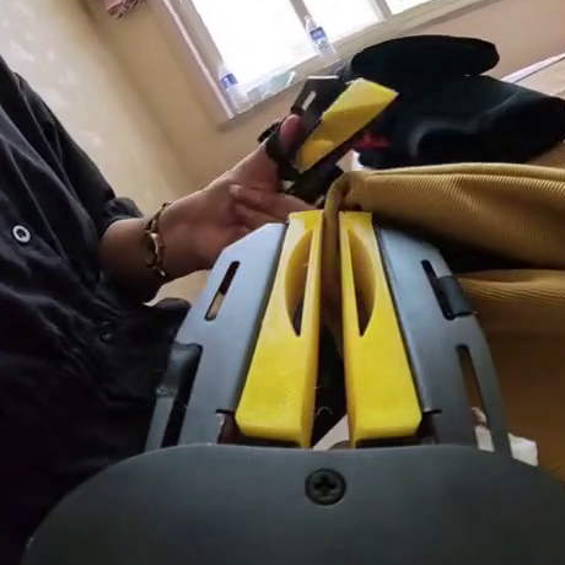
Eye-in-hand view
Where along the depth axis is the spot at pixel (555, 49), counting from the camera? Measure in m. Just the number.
1.15
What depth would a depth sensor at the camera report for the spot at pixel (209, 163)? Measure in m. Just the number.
1.69
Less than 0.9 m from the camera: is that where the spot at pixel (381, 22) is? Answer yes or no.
No.
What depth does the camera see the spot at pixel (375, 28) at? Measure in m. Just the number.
1.36
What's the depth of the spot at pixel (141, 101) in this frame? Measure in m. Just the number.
1.50
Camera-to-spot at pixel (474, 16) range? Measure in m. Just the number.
1.17
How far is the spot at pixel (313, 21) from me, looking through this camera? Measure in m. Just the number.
1.40
